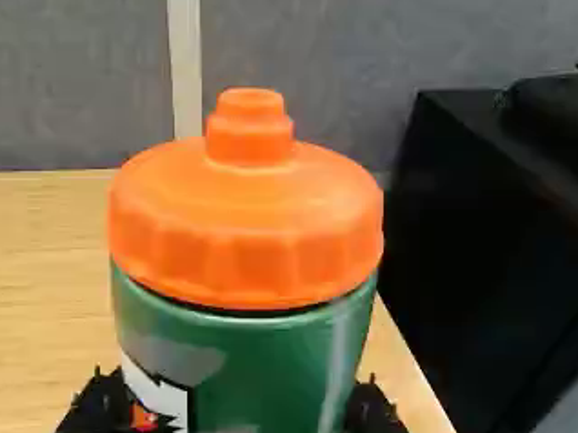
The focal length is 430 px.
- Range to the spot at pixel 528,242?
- 49.3 centimeters.
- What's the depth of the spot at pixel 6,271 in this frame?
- 42.5 centimeters.
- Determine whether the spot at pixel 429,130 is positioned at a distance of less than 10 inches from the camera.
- No.
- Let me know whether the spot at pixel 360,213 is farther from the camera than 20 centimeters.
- No.
